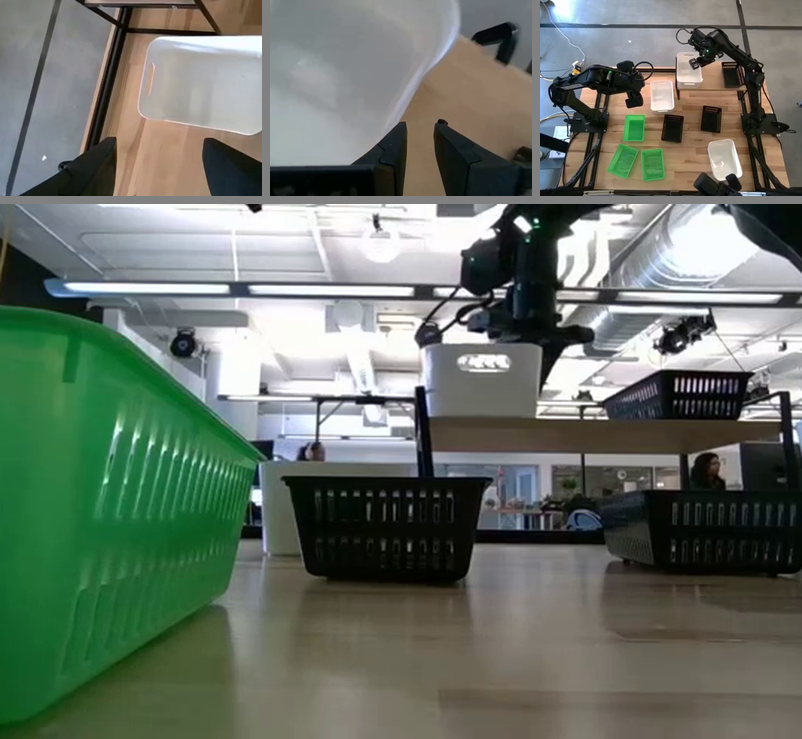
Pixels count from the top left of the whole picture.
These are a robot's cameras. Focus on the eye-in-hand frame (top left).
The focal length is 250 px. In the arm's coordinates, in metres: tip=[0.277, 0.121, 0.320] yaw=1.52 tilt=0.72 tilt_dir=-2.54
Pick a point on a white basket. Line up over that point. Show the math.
White basket: at (209, 82)
Where the gripper would land: (246, 154)
Offset right in the picture ≈ -0.052 m
Offset up in the picture ≈ 0.128 m
Picture right, in the arm's axes = (cos(yaw), sin(yaw)) = (cos(1.52), sin(1.52)) = (0.051, 0.999)
Picture up, in the arm's axes = (-sin(yaw), cos(yaw)) = (-0.999, 0.051)
Move = offset right × picture right + offset up × picture up = -0.052 × (0.051, 0.999) + 0.128 × (-0.999, 0.051) = (-0.131, -0.045) m
New position = tip + move = (0.277, 0.121) + (-0.131, -0.045) = (0.146, 0.076) m
Distance to move = √((-0.131)² + (-0.045)²) = 0.139 m
Lined up to begin with (within 0.02 m)? 0.139 ≥ 0.02, so no
